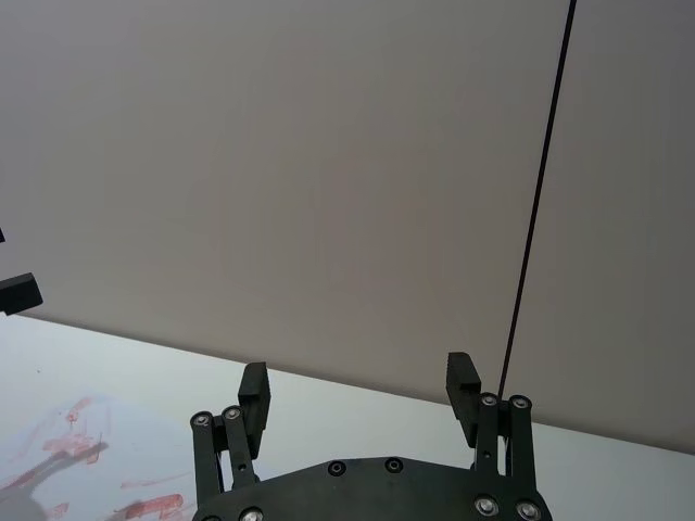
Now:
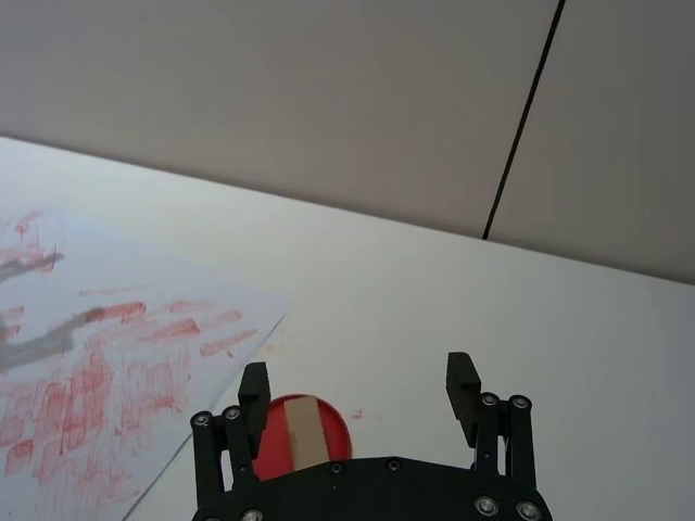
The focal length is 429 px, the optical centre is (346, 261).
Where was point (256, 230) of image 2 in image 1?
[284, 412]
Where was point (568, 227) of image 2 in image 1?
[569, 402]
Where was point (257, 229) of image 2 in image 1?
[285, 411]
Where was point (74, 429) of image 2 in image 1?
out of view
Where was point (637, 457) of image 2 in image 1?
out of view
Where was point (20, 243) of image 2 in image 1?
[69, 433]
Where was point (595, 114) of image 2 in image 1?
[572, 309]
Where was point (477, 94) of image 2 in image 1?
[471, 294]
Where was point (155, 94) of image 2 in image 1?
[198, 291]
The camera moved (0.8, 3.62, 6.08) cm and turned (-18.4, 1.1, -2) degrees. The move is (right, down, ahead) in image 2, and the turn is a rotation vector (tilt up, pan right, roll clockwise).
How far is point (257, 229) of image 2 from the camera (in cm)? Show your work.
In image 1: (285, 411)
Lens distortion: small
With the camera's turn undone = (285, 411) rotated by (18.4, -1.1, 2) degrees = (278, 266)
Shift in y = 266 - 229 = 37 px
Pixels from centre = 266 - 261 = 5 px
Depth = (focal length × move down - pixels from centre × move ahead) / shift = (429 × 3.62 - 5 × 6.08) / 37 = (1552.98 - 30.4) / 37 = 1522.58 / 37 = 41.2 cm
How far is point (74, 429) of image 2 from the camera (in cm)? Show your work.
In image 1: out of view, so can't triangulate
Depth ≈ 25.6 cm
